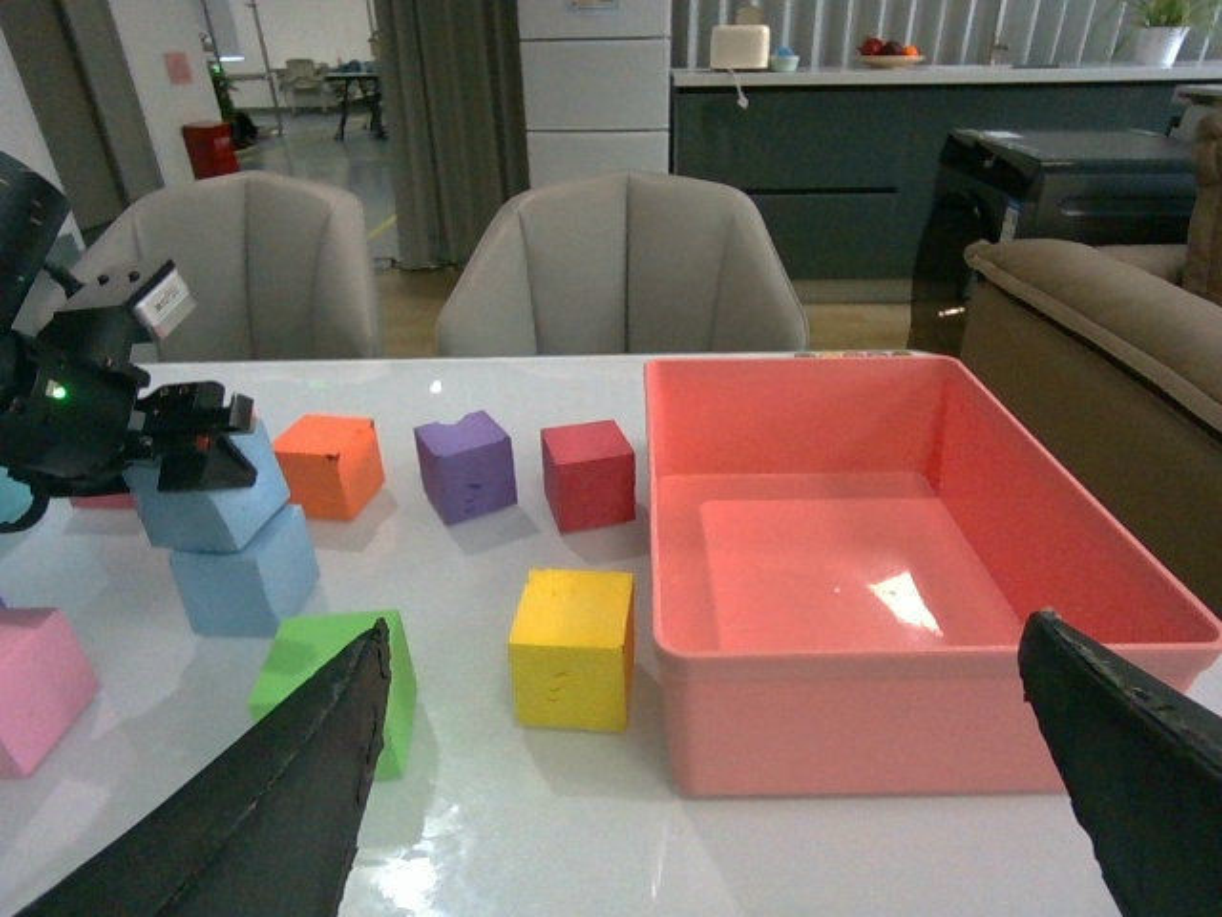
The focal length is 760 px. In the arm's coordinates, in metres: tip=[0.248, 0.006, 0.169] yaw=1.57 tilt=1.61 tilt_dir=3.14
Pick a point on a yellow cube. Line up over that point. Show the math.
Yellow cube: pixel (569, 639)
Going straight down, the gripper lands: below the image
Offset right in the image ≈ -0.036 m
Offset up in the image ≈ 0.224 m
Image right, in the arm's axes = (cos(yaw), sin(yaw)) = (cos(1.57), sin(1.57)) = (0.001, 1.000)
Image up, in the arm's axes = (-sin(yaw), cos(yaw)) = (-1.000, 0.001)
Move = offset right × image right + offset up × image up = -0.036 × (0.001, 1.000) + 0.224 × (-1.000, 0.001) = (-0.224, -0.036) m
Goal = tip + move = (0.248, 0.006) + (-0.224, -0.036) = (0.024, -0.030) m
Distance to move = √((-0.224)² + (-0.036)²) = 0.227 m
Already lined up (within 0.02 m)? 0.227 ≥ 0.02, so no
